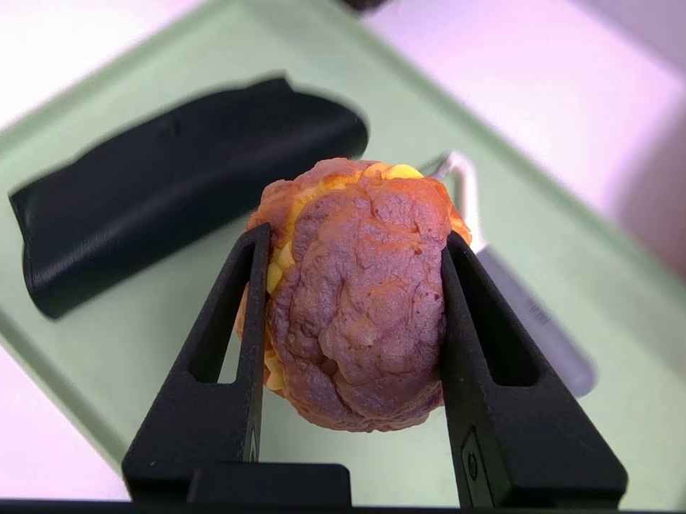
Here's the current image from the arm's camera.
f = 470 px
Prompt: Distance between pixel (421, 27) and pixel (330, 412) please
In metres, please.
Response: ~0.302 m.

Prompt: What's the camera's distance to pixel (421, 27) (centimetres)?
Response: ~32.7 cm.

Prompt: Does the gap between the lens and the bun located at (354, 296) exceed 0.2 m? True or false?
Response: False.

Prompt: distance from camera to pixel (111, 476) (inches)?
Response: ~7.5 in.

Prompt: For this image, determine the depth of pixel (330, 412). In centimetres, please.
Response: ~10.3 cm.

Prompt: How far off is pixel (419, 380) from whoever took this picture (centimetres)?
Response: ~9.7 cm.

